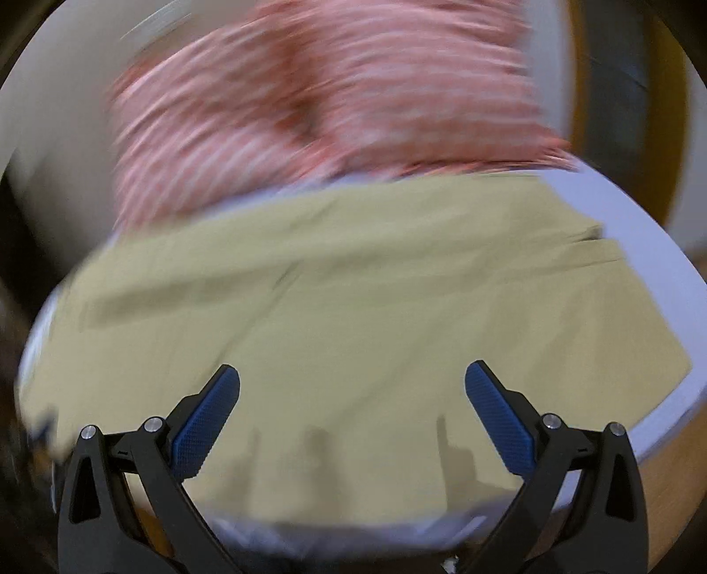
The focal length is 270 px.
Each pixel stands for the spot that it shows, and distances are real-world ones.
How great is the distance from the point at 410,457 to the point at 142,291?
33.0 centimetres

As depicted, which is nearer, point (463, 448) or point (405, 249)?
point (463, 448)

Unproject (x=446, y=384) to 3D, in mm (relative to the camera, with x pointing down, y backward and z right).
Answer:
(58, -149, 56)

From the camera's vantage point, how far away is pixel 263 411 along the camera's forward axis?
0.512 ft

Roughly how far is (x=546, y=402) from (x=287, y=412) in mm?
161

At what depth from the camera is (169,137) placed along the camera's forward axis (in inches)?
14.12

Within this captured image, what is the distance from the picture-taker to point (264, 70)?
35.2cm

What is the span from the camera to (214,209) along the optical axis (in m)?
0.406

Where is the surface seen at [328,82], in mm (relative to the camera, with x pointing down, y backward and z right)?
(-343, -358, -42)

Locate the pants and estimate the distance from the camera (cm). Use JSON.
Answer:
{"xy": [353, 309], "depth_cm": 20.4}

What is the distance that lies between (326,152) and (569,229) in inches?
14.71

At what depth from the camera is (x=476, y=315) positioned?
0.179m

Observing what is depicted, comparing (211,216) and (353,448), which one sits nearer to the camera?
(353,448)

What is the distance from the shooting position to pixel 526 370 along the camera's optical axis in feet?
0.464

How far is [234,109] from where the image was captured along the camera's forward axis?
1.235ft

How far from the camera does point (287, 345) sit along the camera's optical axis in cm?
19.1

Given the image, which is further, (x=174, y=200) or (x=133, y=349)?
(x=174, y=200)

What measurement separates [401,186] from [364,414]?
0.284 metres
